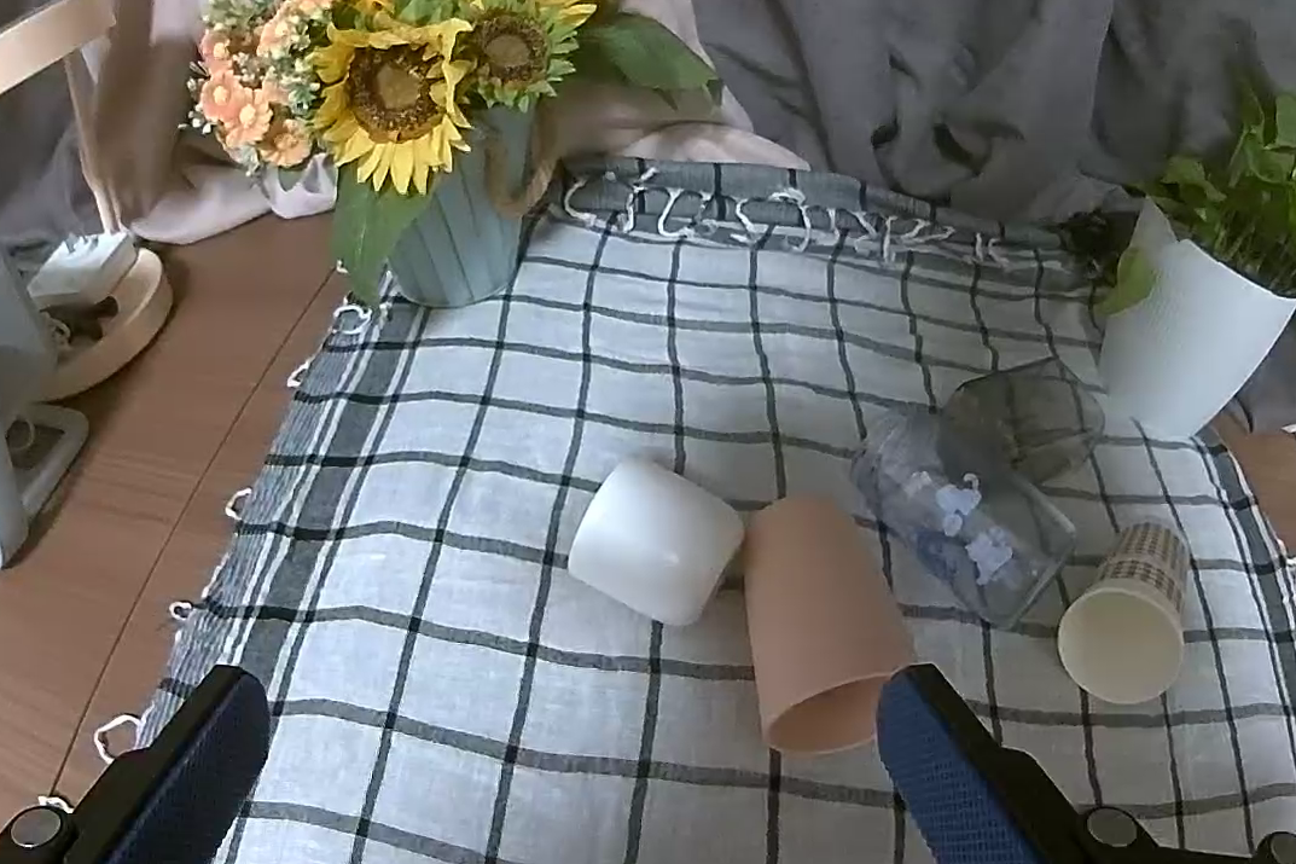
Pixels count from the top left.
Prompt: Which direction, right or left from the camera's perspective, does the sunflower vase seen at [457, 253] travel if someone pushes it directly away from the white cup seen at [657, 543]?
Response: Left.

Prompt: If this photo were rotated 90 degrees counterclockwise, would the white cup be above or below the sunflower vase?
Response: Above.

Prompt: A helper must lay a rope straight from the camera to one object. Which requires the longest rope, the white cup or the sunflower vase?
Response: The sunflower vase.

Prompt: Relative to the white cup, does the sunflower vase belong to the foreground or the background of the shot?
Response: The background.

